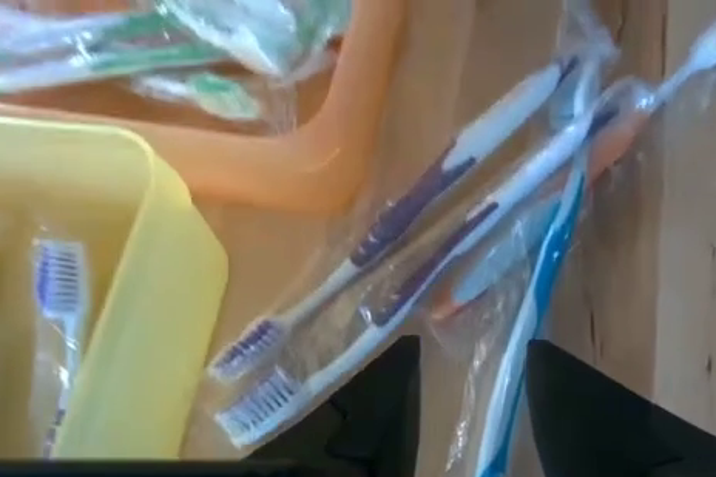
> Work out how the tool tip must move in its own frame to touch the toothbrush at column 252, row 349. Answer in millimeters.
left by 75 millimeters, down by 30 millimeters, forward by 66 millimeters
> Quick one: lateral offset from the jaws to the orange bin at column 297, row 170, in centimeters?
left by 5.3 centimeters
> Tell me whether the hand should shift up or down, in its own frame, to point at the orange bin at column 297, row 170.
up
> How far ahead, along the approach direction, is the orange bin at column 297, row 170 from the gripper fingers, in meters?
0.067 meters
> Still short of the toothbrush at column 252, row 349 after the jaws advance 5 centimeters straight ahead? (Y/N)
Y
